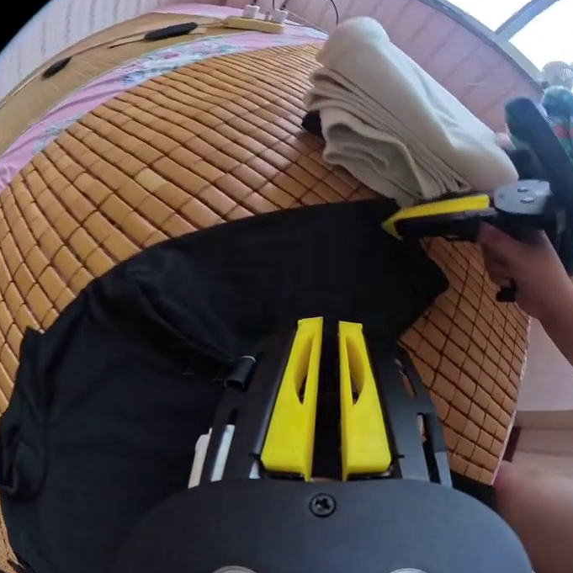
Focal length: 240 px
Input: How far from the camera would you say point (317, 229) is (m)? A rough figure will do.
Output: 0.23 meters
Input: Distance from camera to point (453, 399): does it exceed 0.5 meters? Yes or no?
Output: No
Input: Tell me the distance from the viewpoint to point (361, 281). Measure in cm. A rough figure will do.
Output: 22 centimeters
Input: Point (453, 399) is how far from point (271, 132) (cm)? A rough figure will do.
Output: 40 centimeters
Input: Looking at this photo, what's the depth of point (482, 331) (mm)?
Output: 234 millimeters
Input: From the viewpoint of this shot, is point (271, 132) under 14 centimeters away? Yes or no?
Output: No
